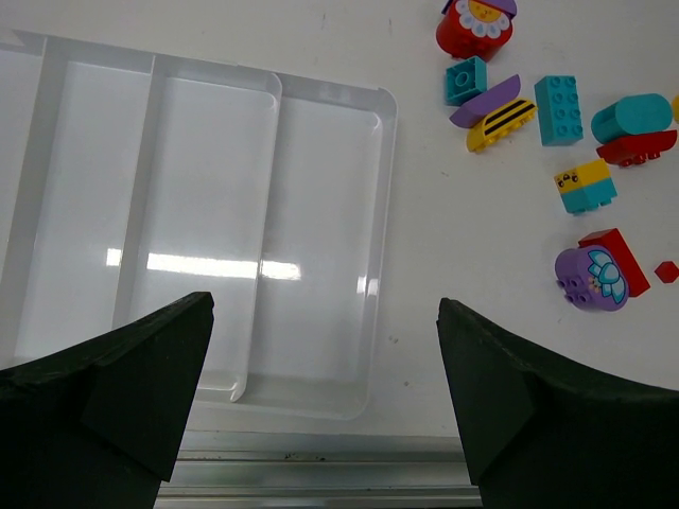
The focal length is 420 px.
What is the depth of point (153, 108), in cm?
34.4
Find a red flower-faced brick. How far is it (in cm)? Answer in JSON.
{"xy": [474, 23], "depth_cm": 37.4}
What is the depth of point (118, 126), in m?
0.345
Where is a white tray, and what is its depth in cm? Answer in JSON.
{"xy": [384, 106], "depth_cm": 36.3}
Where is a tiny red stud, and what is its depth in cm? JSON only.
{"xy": [666, 271], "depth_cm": 40.8}
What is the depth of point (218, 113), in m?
0.359
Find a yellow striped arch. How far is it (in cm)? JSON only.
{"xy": [502, 122], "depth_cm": 37.0}
